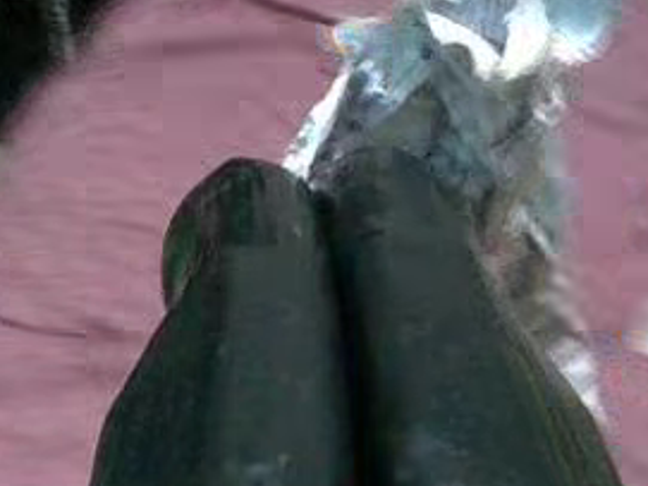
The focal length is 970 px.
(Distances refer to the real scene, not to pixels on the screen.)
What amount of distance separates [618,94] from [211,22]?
0.30m

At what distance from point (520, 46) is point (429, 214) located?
0.04 m

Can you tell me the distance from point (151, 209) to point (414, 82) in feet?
1.60

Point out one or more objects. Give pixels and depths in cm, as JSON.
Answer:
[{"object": "crumpled silvery wrapper", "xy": [467, 53], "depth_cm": 10.8}]

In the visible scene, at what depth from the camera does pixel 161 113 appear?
2.165 ft

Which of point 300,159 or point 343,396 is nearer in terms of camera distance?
point 343,396

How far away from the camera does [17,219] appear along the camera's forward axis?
1.897 ft

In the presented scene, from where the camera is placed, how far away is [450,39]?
0.11m

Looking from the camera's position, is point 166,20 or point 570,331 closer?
point 570,331

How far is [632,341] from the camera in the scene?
1.705 ft

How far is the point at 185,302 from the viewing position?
0.07m

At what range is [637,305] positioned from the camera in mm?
538

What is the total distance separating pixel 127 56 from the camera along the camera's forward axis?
72.2cm

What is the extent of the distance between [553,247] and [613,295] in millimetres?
432

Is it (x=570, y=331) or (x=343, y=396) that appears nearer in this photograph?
(x=343, y=396)

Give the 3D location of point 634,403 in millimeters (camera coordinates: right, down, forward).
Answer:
(146, 75, 490)

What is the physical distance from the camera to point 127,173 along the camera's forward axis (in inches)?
24.06

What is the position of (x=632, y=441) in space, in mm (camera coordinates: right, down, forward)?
(139, 89, 472)
